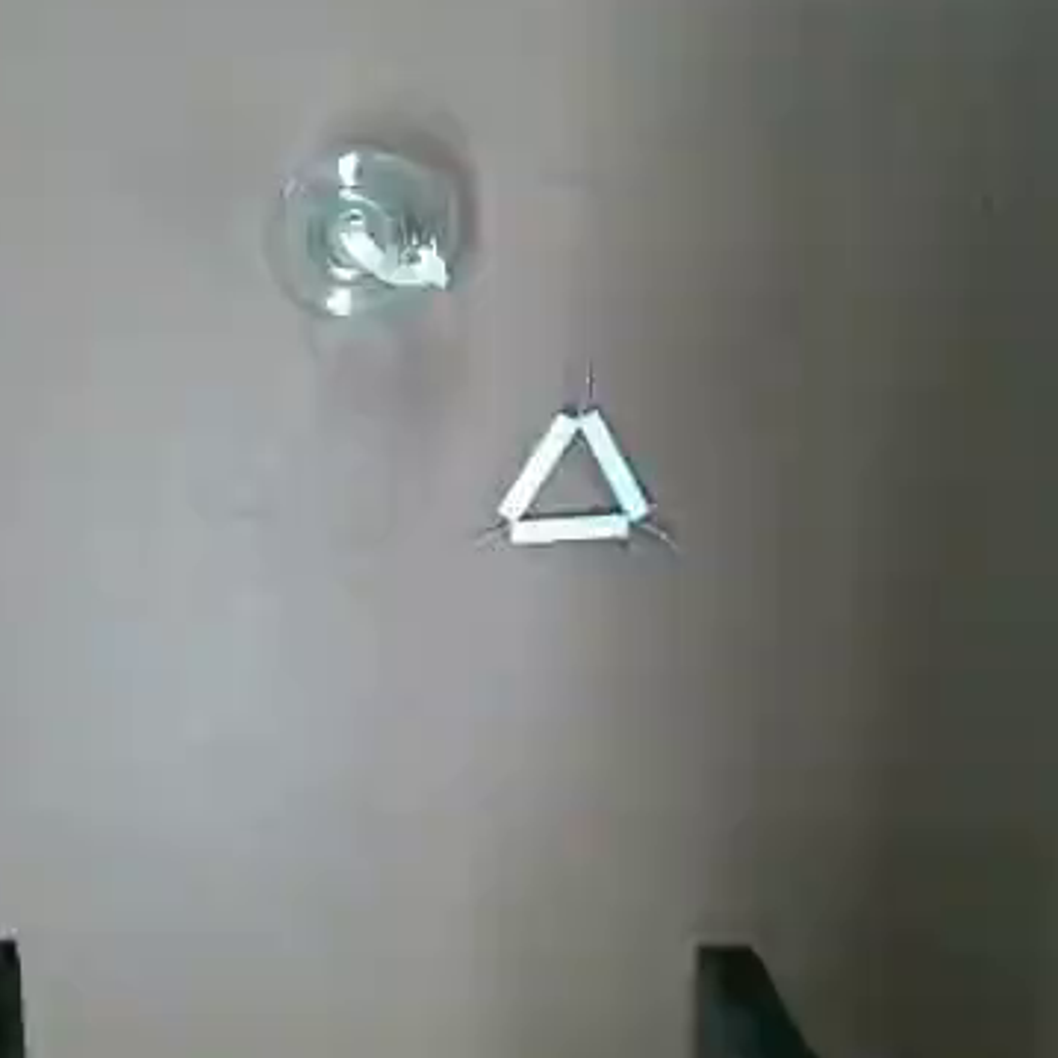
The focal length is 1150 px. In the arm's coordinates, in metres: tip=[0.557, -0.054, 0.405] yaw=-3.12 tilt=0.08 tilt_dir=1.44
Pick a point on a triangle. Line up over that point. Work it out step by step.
Triangle: at (587, 425)
Where the gripper would land: (433, 523)
Gap right in the picture ≈ 0.073 m
Gap up in the picture ≈ 0.046 m
Picture right, in the arm's axes = (cos(yaw), sin(yaw)) = (cos(-3.12), sin(-3.12)) = (-1.000, -0.022)
Picture up, in the arm's axes = (-sin(yaw), cos(yaw)) = (0.022, -1.000)
Move = gap right × picture right + gap up × picture up = 0.073 × (-1.000, -0.022) + 0.046 × (0.022, -1.000) = (-0.072, -0.048) m
Target = tip + move = (0.557, -0.054) + (-0.072, -0.048) = (0.485, -0.102) m
Length of the move = √((-0.072)² + (-0.048)²) = 0.087 m
Lined up before the move (within 0.02 m)? 0.087 ≥ 0.02, so no
